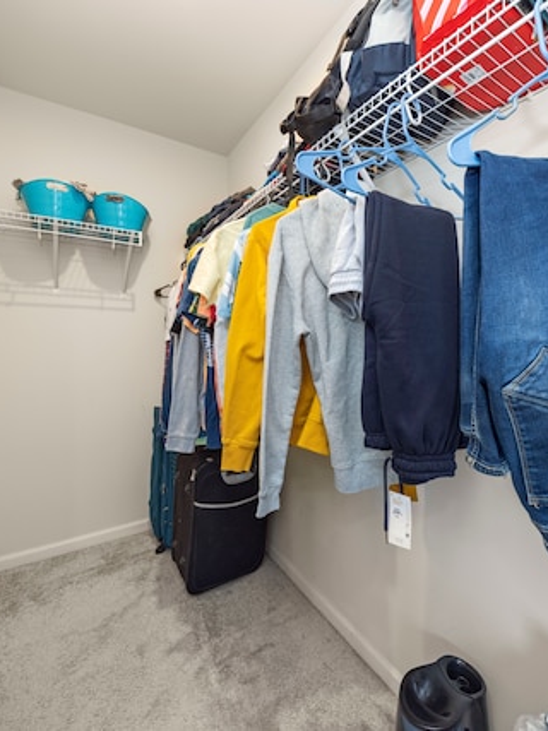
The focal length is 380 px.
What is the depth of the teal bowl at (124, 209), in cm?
198.4
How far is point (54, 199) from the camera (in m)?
1.81
